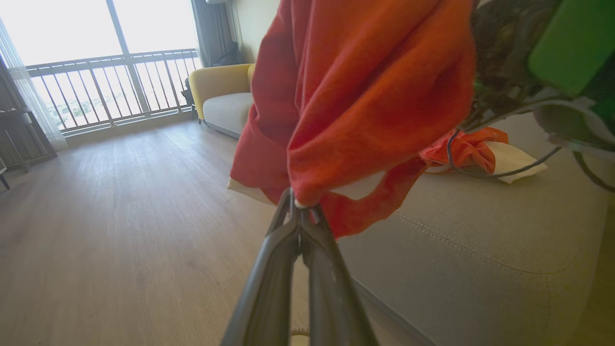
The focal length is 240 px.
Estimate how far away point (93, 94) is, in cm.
263.1
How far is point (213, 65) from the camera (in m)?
3.232
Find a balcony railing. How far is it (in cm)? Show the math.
Pixel: (103, 90)
Edge pixels: (112, 56), (120, 120)
Apparent size = sqrt((120 - 112)^2 + (120 - 56)^2) = 64 px
True size: about 74.2 cm
Distance from the camera = focal length * true size / apparent size = 240 * 74.2 / 64 = 278.2 cm
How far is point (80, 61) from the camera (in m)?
2.473
